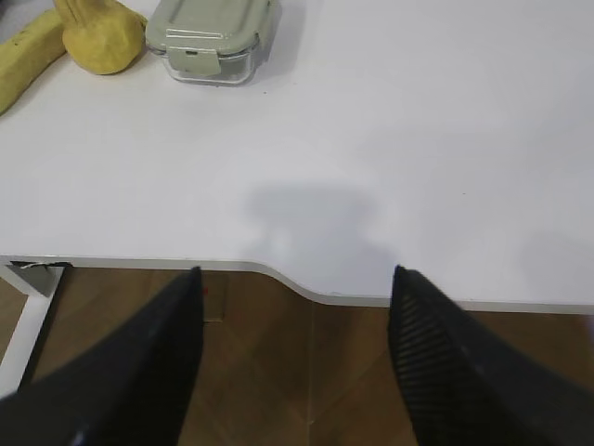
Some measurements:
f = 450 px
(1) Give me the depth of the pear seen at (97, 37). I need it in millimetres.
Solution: approximately 421 mm
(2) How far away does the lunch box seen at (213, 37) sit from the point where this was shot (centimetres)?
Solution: approximately 39.3 cm
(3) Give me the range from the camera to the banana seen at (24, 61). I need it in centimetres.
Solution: approximately 43.9 cm
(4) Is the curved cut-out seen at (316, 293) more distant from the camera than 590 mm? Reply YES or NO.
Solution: NO
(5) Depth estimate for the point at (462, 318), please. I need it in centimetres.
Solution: approximately 9.2 cm
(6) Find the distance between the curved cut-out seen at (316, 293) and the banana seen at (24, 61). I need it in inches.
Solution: approximately 14.1 in
